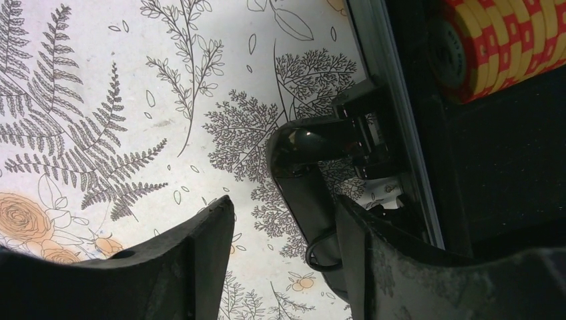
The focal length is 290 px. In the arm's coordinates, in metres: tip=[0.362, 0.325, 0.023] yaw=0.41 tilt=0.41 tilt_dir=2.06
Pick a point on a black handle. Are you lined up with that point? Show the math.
Black handle: at (304, 173)
Going straight down, the gripper lands at: (284, 198)
Gap right in the image ≈ 0.009 m
Gap up in the image ≈ 0.019 m
Image right, in the arm's axes = (cos(yaw), sin(yaw)) = (cos(0.41), sin(0.41)) = (0.917, 0.399)
Image up, in the arm's axes = (-sin(yaw), cos(yaw)) = (-0.399, 0.917)
Move = gap right × image right + gap up × image up = 0.009 × (0.917, 0.399) + 0.019 × (-0.399, 0.917) = (0.001, 0.021) m
Goal = tip + move = (0.362, 0.325) + (0.001, 0.021) = (0.363, 0.346) m
Distance to move = √(0.001² + 0.021²) = 0.021 m
Lined up (within 0.02 m)? 0.021 ≥ 0.02, so no
